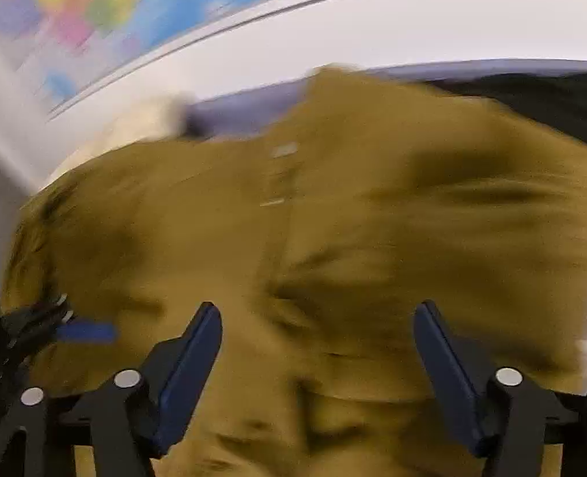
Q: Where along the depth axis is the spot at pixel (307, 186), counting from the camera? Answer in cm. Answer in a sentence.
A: From where the picture was taken, the spot at pixel (307, 186) is about 31.1 centimeters away.
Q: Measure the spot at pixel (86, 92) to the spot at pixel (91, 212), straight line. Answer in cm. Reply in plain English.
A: Straight-line distance, the spot at pixel (86, 92) to the spot at pixel (91, 212): 38.3 centimeters.
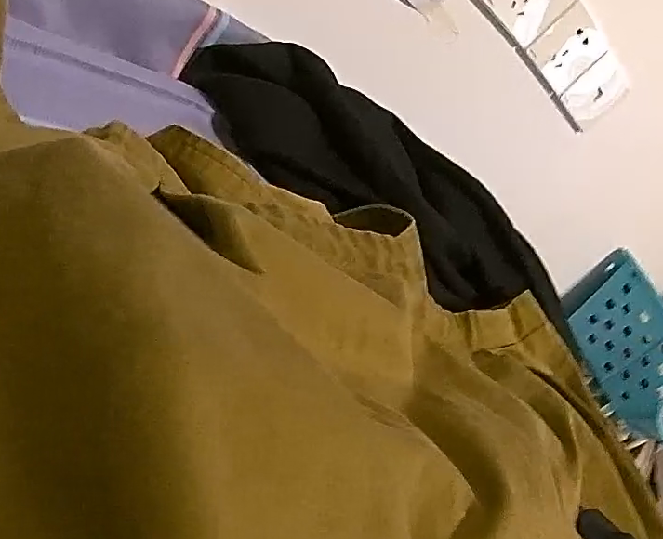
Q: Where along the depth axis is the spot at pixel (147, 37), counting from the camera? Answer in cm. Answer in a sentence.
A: From where the picture was taken, the spot at pixel (147, 37) is about 33.6 centimeters away.
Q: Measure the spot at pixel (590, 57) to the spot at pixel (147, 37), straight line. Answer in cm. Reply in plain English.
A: Straight-line distance, the spot at pixel (590, 57) to the spot at pixel (147, 37): 43.4 centimeters.
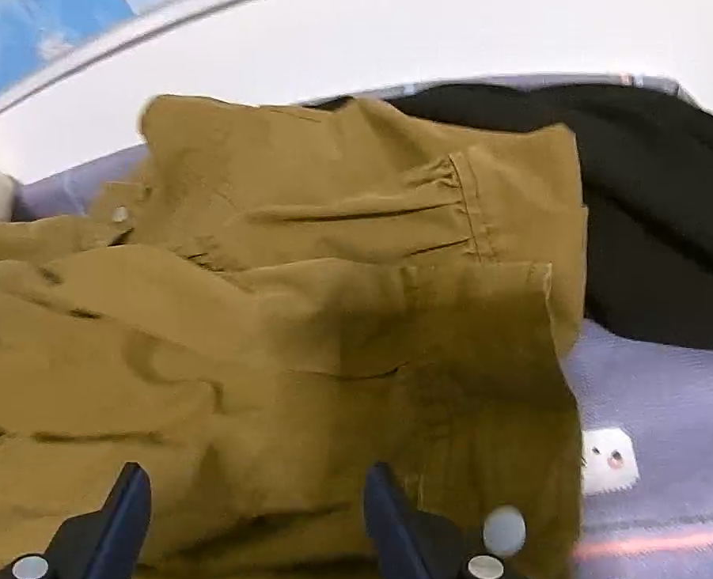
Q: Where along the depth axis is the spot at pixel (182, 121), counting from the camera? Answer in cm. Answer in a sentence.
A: From where the picture was taken, the spot at pixel (182, 121) is about 28.0 centimeters away.
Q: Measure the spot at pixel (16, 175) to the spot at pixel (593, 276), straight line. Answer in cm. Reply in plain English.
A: Straight-line distance, the spot at pixel (16, 175) to the spot at pixel (593, 276): 55.5 centimeters.
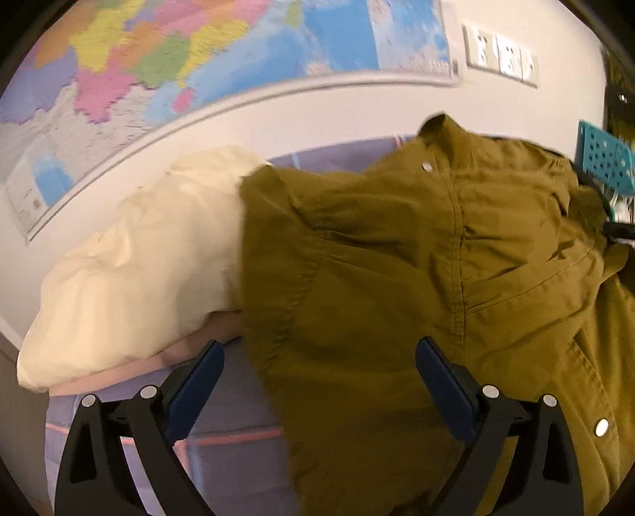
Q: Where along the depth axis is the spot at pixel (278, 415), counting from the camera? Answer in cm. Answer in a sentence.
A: From where the picture was taken, the spot at pixel (278, 415) is about 12.8 centimeters away.
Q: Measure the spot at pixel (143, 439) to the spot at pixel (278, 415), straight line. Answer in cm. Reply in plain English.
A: Straight-line distance, the spot at pixel (143, 439) to the spot at pixel (278, 415): 10.1 centimeters.
